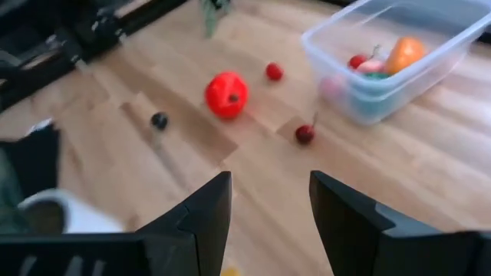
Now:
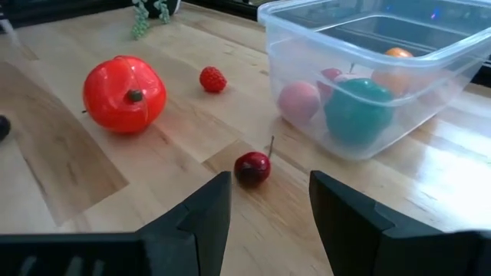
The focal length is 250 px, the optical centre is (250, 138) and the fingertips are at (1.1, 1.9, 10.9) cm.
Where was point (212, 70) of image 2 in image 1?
[274, 66]
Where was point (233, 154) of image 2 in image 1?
[293, 126]
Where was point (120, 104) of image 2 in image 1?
[226, 103]
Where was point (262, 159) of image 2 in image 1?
[310, 129]
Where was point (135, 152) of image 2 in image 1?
[237, 128]
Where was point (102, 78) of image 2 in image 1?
[216, 90]
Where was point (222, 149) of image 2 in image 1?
[286, 123]
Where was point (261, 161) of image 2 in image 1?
[309, 131]
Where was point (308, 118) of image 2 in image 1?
[338, 98]
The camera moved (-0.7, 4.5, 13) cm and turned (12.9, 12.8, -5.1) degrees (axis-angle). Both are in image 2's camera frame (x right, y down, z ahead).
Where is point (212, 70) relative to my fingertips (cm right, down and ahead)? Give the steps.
In image 1: (274, 66)
Lens distortion: small
Without the rotation = (274, 66) rotated by (-12.9, -12.8, 5.1) degrees = (222, 124)
Shift in y = 124 - 70 = 54 px
Pixels from centre = 124 - 138 = -14 px
Depth = (focal length · move down - pixels from centre · move ahead) / shift = (250 · 4.5 - (-14) · 13) / 54 = (1125 - (-182)) / 54 = 1307 / 54 = 24.2 cm
Right of the camera = (x - centre x) · depth / focal length = (212 - 250) · 24.2 / 250 = -3.7 cm
Down from the camera = (y - centre y) · depth / focal length = (70 - 138) · 24.2 / 250 = -6.6 cm
From the fingertips = (right, down, depth) - fingertips = (-3.7, -6.6, 24.2) - (1.1, 1.9, 10.9) = (-4.8, -8.5, 13.3) cm
If I closed now, would that point be between the fingertips? no
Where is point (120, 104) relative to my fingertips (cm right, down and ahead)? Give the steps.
In image 1: (226, 103)
Lens distortion: small
Without the rotation = (226, 103) rotated by (-12.9, -12.8, 5.1) degrees = (168, 155)
Shift in y = 155 - 104 = 51 px
Pixels from centre = 155 - 138 = 17 px
Depth = (focal length · move down - pixels from centre · move ahead) / shift = (250 · 4.5 - 17 · 13) / 51 = (1125 - 221) / 51 = 904 / 51 = 17.7 cm
Right of the camera = (x - centre x) · depth / focal length = (120 - 250) · 17.7 / 250 = -9.2 cm
Down from the camera = (y - centre y) · depth / focal length = (104 - 138) · 17.7 / 250 = -2.4 cm
From the fingertips = (right, down, depth) - fingertips = (-9.2, -2.4, 17.7) - (1.1, 1.9, 10.9) = (-10.3, -4.3, 6.8) cm
If I closed now, would that point be between the fingertips? no
